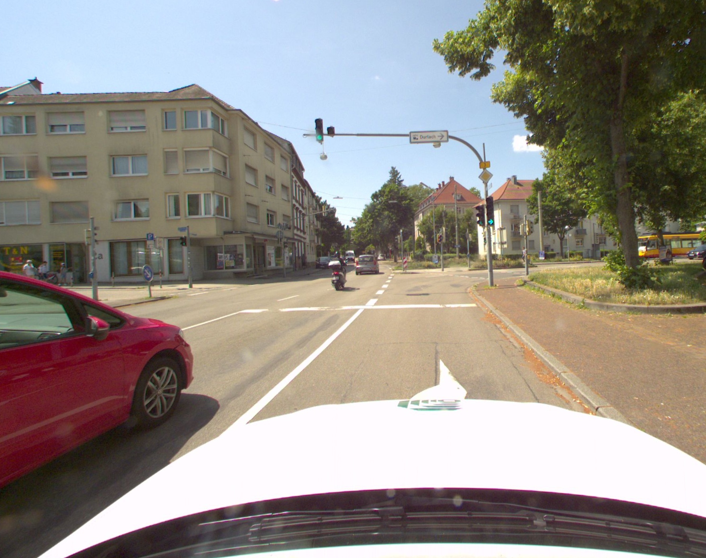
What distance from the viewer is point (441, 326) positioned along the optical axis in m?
7.74

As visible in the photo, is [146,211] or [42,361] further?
[146,211]

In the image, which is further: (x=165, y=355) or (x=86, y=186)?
(x=86, y=186)

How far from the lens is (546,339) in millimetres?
5750

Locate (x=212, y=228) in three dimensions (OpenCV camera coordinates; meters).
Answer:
(-9.05, -3.43, 28.02)

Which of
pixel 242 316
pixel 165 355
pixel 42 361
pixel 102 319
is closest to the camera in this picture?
pixel 42 361

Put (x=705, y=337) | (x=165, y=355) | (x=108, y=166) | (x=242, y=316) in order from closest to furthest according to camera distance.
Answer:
(x=165, y=355) < (x=705, y=337) < (x=242, y=316) < (x=108, y=166)

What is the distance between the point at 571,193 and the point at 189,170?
24.4 m

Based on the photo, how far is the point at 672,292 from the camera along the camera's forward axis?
7428 mm

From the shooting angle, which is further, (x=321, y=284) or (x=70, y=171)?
(x=70, y=171)

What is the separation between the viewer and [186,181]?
28.1 metres

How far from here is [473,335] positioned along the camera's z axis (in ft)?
21.8

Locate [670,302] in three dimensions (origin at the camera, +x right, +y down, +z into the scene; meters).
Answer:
(6.28, 0.50, 6.71)

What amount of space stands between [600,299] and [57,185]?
3351 cm

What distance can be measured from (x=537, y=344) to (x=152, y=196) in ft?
94.1

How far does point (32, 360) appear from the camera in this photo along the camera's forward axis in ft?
9.46

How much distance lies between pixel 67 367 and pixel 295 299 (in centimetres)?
1084

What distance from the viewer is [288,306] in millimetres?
12189

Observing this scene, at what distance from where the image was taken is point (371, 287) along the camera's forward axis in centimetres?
1754

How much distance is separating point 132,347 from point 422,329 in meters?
4.97

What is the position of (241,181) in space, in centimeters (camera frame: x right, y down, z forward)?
(-798, -725, 3063)

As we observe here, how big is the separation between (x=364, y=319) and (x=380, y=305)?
6.95ft

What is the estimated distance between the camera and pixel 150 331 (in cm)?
400
